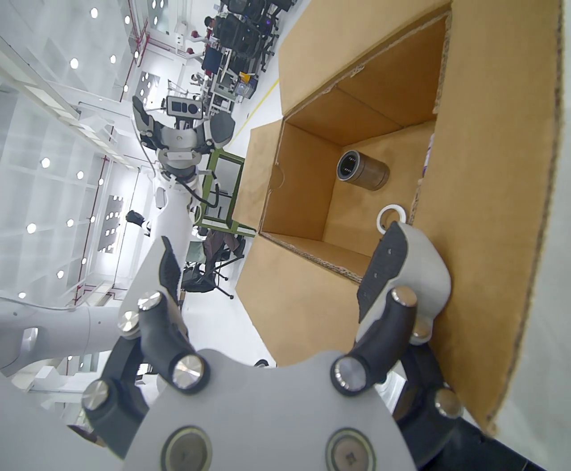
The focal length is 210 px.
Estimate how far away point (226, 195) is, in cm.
205.2
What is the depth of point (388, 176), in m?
0.348
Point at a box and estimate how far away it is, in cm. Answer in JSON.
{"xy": [391, 74], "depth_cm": 22.8}
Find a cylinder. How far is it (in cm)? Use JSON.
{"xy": [357, 169], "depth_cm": 33.0}
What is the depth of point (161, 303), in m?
0.078
